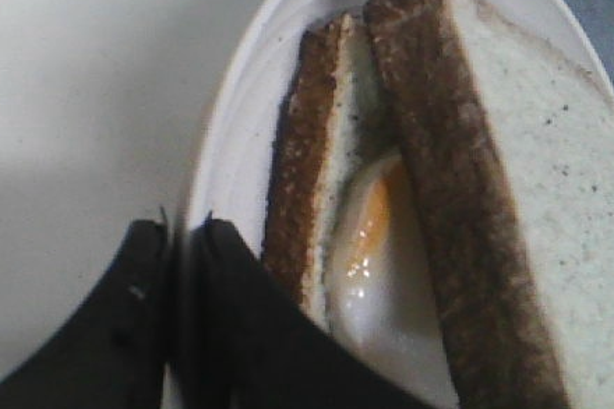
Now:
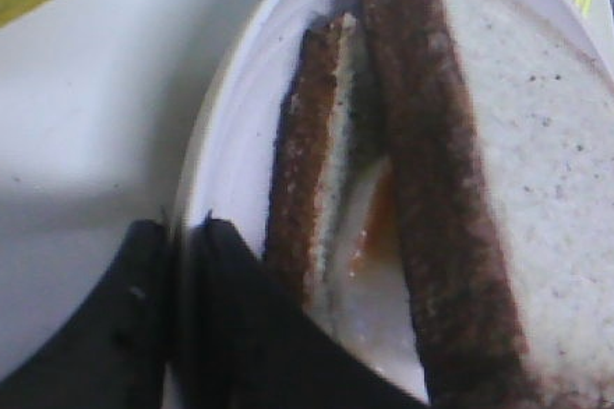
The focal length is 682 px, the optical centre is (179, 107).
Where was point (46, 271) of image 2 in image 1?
out of view
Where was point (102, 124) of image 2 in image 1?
[7, 92]
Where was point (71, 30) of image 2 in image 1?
out of view
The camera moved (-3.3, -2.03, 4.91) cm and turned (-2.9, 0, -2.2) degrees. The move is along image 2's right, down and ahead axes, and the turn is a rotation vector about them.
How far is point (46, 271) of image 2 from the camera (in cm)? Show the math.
Same point in image 1: out of view, so can't triangulate
Depth ≈ 13.6 cm
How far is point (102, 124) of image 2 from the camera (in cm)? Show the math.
Same point in image 1: (7, 92)
Lens distortion: small
With the camera's turn undone = (7, 92) rotated by (2.9, 0, 2.2) degrees = (8, 51)
Parallax in x = 8 − 102 = -94 px
Pixels from centre = 8 − 179 = -171 px
Depth = (focal length × move right − pixels from centre × move ahead) ÷ parallax = (682 × (-3.3) − (-171) × 4.91) ÷ (-94) = (-2250.6 − (-839.61)) ÷ (-94) = -1410.99 ÷ (-94) = 15.0 cm
